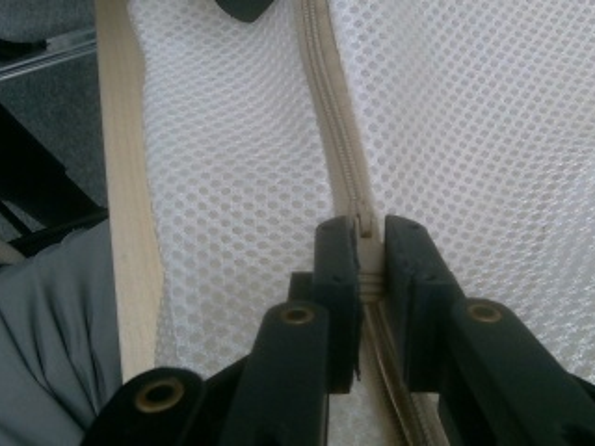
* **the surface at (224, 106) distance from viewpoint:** 13.6 cm
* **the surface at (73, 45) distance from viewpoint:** 110.2 cm
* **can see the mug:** nope
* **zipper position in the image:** (331, 119)
